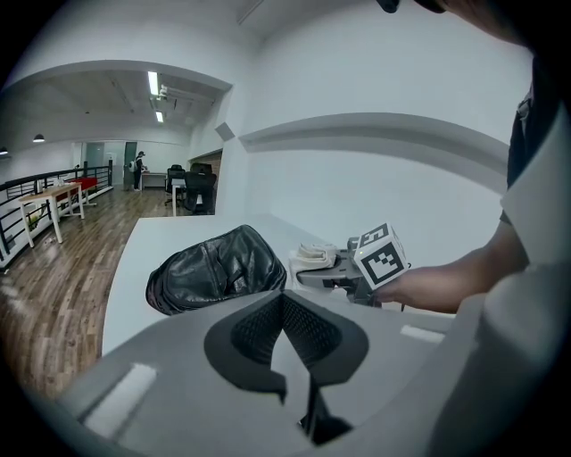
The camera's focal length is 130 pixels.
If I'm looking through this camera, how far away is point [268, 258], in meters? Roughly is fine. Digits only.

0.29

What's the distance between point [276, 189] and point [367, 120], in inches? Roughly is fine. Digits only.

33

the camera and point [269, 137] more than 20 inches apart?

yes

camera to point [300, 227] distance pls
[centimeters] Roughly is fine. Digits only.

101

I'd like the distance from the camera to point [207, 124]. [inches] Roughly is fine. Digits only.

102

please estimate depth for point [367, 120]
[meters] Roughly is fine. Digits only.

0.52

